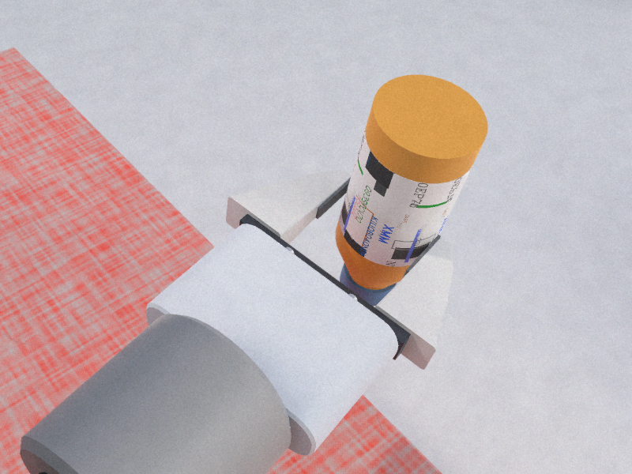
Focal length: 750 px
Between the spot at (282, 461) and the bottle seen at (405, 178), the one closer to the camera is the bottle seen at (405, 178).
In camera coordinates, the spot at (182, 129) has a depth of 188.6 cm.
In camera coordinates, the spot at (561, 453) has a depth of 128.0 cm.
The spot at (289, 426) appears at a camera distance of 27.3 cm.
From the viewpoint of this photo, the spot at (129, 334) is 46.7 cm away.
